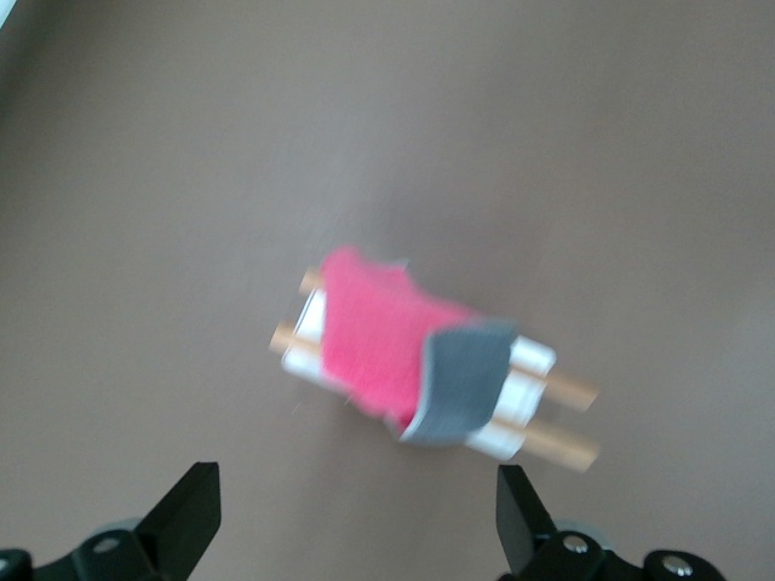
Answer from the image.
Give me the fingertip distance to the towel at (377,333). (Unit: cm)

15.1

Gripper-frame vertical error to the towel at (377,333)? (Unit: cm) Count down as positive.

-2.4

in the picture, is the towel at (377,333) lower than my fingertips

no

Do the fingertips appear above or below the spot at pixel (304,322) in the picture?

below

